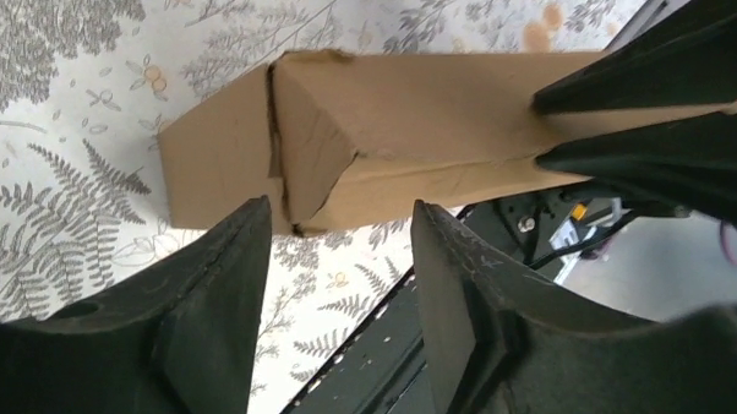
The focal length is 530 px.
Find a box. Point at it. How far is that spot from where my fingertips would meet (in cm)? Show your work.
Where the fingertips would meet: at (342, 214), depth ~ 14.9 cm
Box: at (345, 135), depth ~ 15.1 cm
Ahead = object depth - fingertip depth = 15.1 - 14.9 = 0.2 cm
Right of the fingertips ~ 0.1 cm
Down from the fingertips ~ -2.2 cm
Total distance = sqrt(ahead**2 + right**2 + down**2) = sqrt(0.2**2 + 0.1**2 + (-2.2)**2) = 2.2 cm
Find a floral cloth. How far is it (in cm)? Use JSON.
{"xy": [43, 20], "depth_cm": 30.5}
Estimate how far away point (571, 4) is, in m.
0.567
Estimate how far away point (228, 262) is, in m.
0.097
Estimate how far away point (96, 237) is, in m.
0.309
